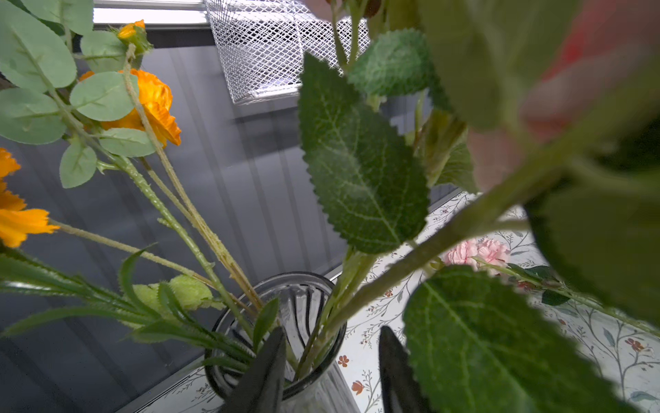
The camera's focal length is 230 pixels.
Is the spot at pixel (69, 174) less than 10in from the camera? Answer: Yep
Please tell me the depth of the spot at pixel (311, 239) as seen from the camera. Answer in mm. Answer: 501mm
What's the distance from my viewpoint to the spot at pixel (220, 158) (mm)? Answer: 358mm
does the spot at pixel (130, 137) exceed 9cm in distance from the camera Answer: Yep
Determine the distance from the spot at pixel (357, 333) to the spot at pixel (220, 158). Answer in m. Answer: 0.344m
